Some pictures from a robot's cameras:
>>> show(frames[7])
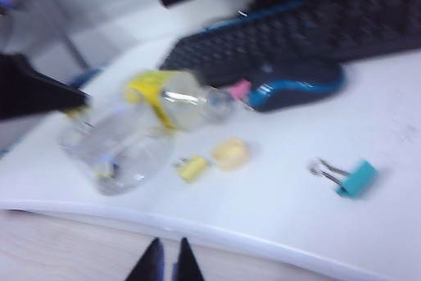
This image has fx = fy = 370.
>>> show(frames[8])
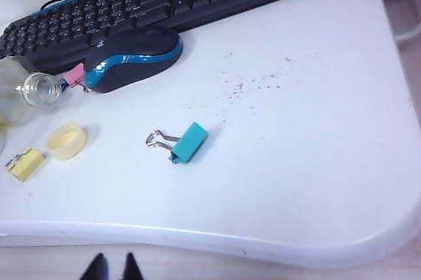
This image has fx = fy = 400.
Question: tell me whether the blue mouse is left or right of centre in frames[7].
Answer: Right

